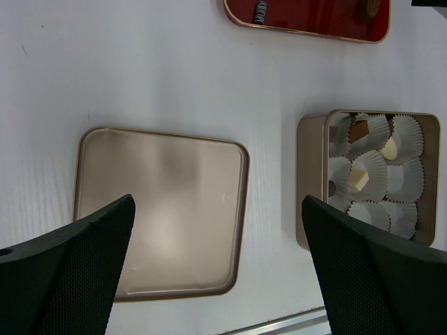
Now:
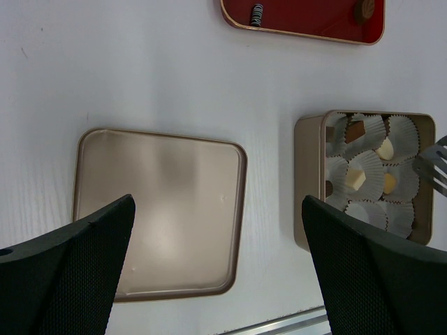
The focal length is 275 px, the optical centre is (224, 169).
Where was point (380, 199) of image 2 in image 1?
[384, 199]
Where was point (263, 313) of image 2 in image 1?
[264, 313]
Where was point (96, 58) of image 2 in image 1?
[98, 56]
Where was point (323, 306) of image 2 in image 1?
[324, 307]
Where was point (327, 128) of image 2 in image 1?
[331, 127]
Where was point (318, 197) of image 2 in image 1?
[320, 198]
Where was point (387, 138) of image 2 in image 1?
[391, 138]
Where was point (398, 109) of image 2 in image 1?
[403, 109]
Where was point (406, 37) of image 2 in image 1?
[411, 35]
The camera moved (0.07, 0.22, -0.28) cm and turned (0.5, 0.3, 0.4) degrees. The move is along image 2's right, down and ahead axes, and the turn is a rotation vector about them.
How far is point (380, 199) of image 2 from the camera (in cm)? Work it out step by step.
Match in image 1: (384, 199)
Lens distortion: small
Corrected for the turn = (384, 199) rotated by (-0.5, -0.3, -0.4) degrees = (382, 200)
Shift in x = 382 - 380 = 2 px, too small to triangulate
Depth by eye ≈ 38.4 cm
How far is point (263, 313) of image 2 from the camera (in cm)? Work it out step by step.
Match in image 1: (264, 313)
Lens distortion: small
Corrected for the turn = (264, 313) rotated by (-0.5, -0.3, -0.4) degrees = (264, 316)
Shift in y = 316 - 313 = 3 px, too small to triangulate
Depth by eye ≈ 36.3 cm
